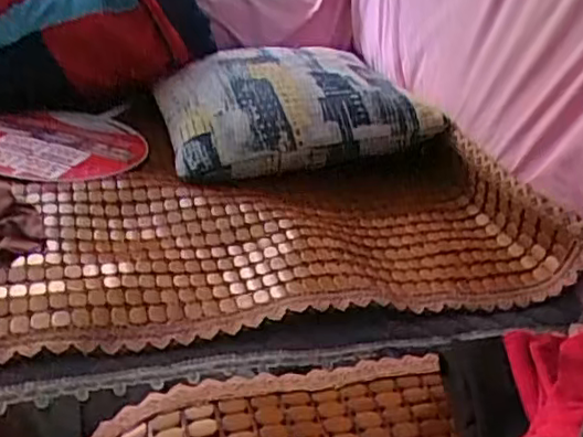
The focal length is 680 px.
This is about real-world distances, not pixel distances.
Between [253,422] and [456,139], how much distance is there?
58.1 centimetres

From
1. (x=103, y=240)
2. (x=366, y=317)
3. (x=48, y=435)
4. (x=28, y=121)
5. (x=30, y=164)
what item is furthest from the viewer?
(x=28, y=121)

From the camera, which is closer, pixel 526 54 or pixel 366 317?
pixel 366 317

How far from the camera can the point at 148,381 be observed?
2.204 ft

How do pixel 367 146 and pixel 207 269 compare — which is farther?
pixel 367 146

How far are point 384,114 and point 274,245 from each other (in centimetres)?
30.8

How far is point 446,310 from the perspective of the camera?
30.85 inches

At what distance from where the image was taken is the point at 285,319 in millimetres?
716

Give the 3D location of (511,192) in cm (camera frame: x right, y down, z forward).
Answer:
(29.2, -3.4, 89.6)

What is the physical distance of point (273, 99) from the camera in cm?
103.6

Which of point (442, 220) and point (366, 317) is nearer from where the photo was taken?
point (366, 317)

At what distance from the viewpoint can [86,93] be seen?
113.8cm

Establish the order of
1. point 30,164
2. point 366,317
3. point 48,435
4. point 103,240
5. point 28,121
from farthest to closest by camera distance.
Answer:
point 28,121, point 30,164, point 103,240, point 366,317, point 48,435

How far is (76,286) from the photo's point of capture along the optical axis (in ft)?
2.405

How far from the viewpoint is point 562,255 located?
2.733ft

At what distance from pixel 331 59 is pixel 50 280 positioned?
25.20 inches

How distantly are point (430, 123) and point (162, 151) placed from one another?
15.68 inches

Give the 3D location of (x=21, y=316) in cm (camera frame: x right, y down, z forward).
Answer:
(-26.6, 9.6, 67.8)

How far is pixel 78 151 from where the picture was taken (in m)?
0.998

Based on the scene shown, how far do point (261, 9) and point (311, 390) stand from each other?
797 millimetres

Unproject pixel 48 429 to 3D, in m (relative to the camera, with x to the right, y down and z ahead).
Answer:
(-0.225, 0.195, 0.634)

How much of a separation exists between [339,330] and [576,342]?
24.4 cm

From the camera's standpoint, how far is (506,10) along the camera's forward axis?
3.035 ft
